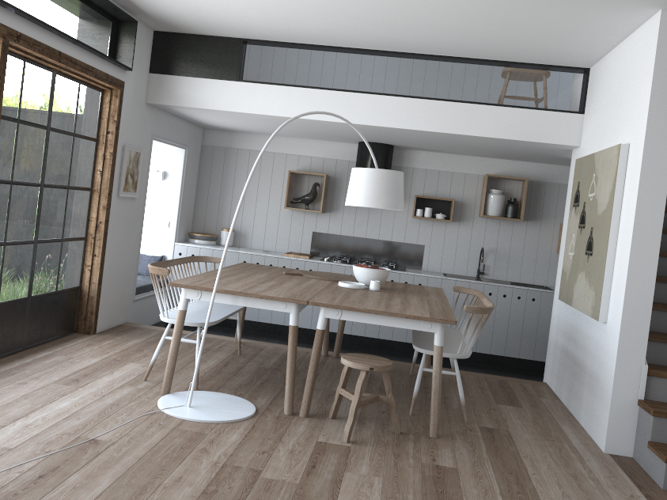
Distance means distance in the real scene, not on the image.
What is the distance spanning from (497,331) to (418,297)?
2600 mm

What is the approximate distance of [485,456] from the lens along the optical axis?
420 cm

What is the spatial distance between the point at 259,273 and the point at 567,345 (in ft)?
8.58

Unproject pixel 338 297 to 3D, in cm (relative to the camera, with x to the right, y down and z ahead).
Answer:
(3, 32, 484)

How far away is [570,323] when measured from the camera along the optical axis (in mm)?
5820

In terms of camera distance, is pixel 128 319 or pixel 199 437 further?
pixel 128 319

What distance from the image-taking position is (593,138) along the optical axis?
5753mm

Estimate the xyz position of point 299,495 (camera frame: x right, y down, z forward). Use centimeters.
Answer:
(-16, 115, 332)

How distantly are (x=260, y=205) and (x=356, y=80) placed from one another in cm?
251

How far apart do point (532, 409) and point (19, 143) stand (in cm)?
428

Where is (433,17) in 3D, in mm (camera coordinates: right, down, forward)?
(741, -1726, 5145)

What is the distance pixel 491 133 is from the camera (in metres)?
6.28

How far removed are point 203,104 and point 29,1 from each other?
2.07m

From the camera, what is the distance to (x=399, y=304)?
485cm

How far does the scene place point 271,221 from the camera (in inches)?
333

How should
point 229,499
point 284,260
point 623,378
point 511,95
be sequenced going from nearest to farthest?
point 229,499 < point 623,378 < point 511,95 < point 284,260

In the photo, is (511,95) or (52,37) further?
(511,95)

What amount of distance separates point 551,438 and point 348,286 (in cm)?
180

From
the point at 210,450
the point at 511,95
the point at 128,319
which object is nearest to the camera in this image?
the point at 210,450

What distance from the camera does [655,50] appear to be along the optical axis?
443 centimetres

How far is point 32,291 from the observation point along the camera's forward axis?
209 inches

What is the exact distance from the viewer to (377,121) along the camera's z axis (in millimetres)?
6387

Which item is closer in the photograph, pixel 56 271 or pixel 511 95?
pixel 56 271
